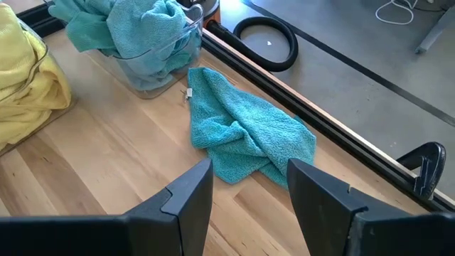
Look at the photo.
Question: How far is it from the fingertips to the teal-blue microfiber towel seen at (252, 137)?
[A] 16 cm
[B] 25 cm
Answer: B

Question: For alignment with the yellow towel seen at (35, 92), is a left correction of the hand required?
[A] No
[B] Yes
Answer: B

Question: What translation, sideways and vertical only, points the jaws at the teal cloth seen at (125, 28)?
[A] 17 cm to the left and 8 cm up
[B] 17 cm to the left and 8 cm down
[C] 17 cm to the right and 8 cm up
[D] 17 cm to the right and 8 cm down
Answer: A

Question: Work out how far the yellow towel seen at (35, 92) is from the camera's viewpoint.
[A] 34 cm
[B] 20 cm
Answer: A

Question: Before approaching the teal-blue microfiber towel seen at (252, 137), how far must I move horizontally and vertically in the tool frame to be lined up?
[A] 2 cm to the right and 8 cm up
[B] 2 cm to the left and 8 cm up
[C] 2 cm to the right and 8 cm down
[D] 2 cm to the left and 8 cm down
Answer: C

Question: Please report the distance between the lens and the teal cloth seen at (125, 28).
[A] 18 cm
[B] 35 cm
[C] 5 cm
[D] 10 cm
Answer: B

